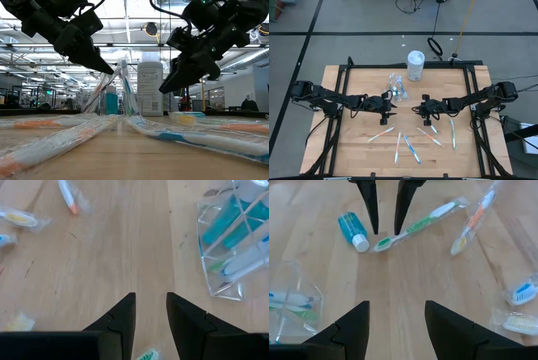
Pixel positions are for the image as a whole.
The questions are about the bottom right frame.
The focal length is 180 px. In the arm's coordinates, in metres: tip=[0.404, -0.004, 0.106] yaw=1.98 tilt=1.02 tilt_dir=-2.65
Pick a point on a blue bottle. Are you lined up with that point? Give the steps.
Blue bottle: at (352, 231)
Going straight down, the gripper lands at: (403, 353)
Error right in the picture ≈ -0.068 m
Error up in the picture ≈ 0.184 m
Picture right, in the arm's axes = (cos(yaw), sin(yaw)) = (cos(1.98), sin(1.98)) = (-0.398, 0.917)
Picture up, in the arm's axes = (-sin(yaw), cos(yaw)) = (-0.917, -0.398)
Move = error right * picture right + error up * picture up = -0.068 * (-0.398, 0.917) + 0.184 * (-0.917, -0.398) = (-0.142, -0.136) m
Target = tip + move = (0.404, -0.004) + (-0.142, -0.136) = (0.262, -0.140) m
Length of the move = sqrt((-0.142)^2 + (-0.136)^2) = 0.197 m
Lined up (within 0.02 m)? 0.197 >= 0.02, so no
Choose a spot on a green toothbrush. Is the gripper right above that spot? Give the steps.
Green toothbrush: at (419, 224)
Going straight down, the gripper lands at: (403, 353)
Error right in the picture ≈ 0.043 m
Error up in the picture ≈ 0.199 m
Picture right, in the arm's axes = (cos(yaw), sin(yaw)) = (cos(1.98), sin(1.98)) = (-0.398, 0.917)
Picture up, in the arm's axes = (-sin(yaw), cos(yaw)) = (-0.917, -0.398)
Move = error right * picture right + error up * picture up = 0.043 * (-0.398, 0.917) + 0.199 * (-0.917, -0.398) = (-0.200, -0.040) m
Target = tip + move = (0.404, -0.004) + (-0.200, -0.040) = (0.204, -0.044) m
Length of the move = sqrt((-0.200)^2 + (-0.040)^2) = 0.204 m
Lined up (within 0.02 m)? 0.204 >= 0.02, so no
